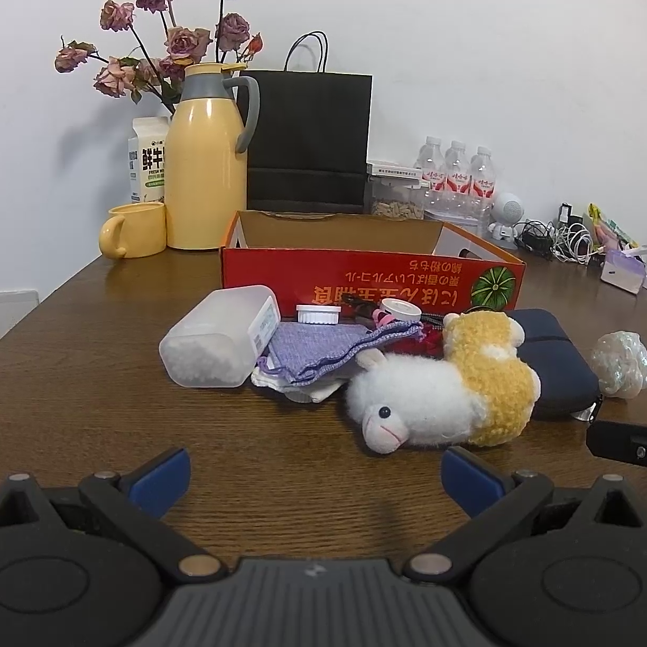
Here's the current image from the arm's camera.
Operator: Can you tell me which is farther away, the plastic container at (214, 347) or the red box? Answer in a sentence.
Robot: Measured from the camera, the farther of the plastic container at (214, 347) and the red box is the red box.
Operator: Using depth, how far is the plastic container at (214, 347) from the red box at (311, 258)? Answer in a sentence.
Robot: The straight-line distance between the plastic container at (214, 347) and the red box at (311, 258) is 14.7 centimetres.
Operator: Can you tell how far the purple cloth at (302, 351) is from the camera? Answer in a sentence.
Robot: From where the picture was taken, the purple cloth at (302, 351) is about 28.4 centimetres away.
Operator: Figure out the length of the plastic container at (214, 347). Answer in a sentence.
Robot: Measured along its longest side, the plastic container at (214, 347) is about 9.9 centimetres.
